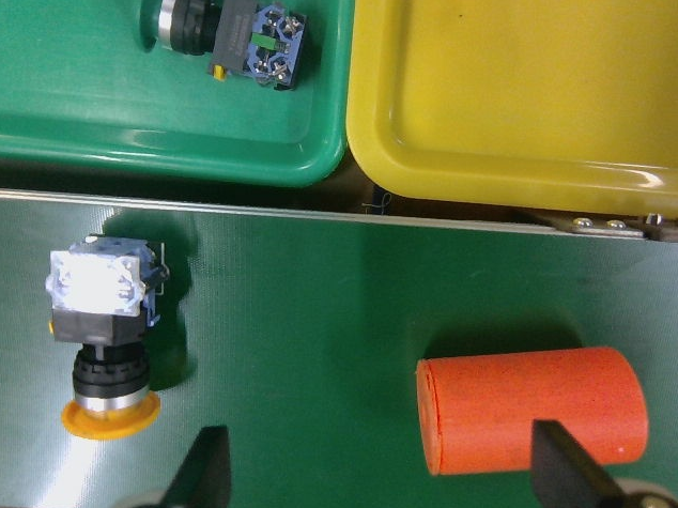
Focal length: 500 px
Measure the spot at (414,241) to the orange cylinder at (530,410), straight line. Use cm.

~7.9 centimeters

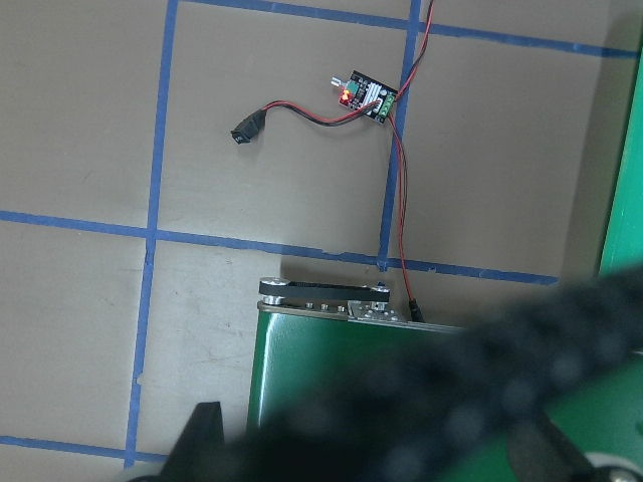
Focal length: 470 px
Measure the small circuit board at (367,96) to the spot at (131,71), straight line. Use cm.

~23.6 centimeters

